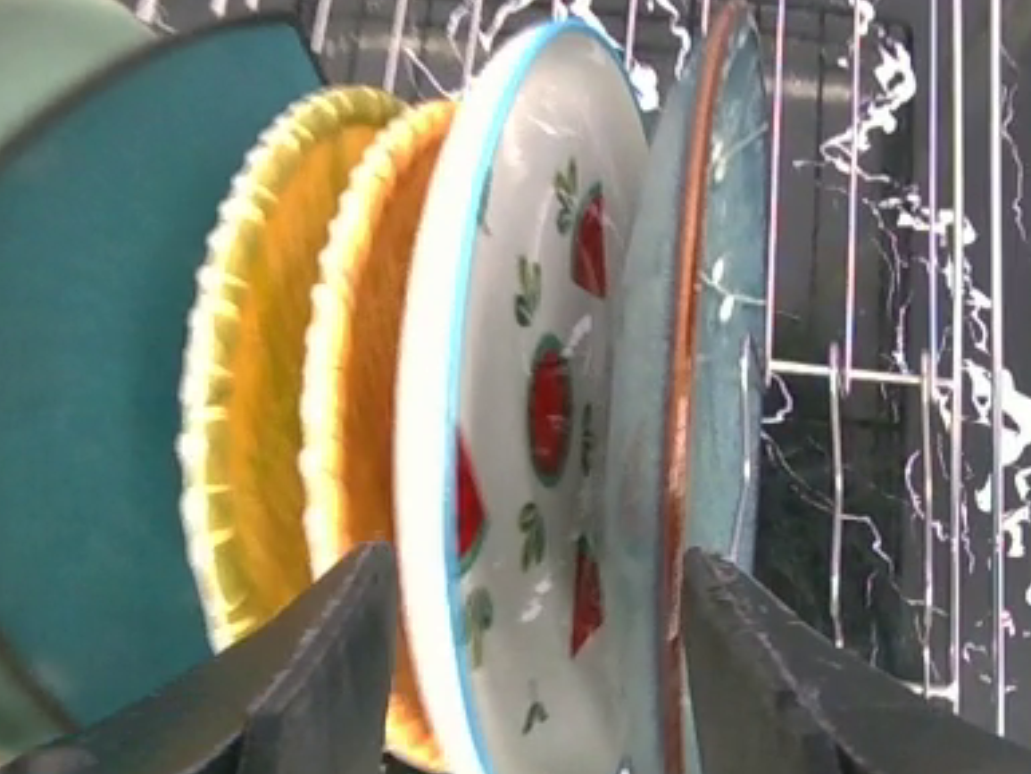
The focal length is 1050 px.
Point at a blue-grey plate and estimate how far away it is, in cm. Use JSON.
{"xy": [30, 341], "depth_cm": 21.5}
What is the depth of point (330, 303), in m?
0.216
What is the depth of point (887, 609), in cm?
37.9
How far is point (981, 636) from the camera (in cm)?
37.7
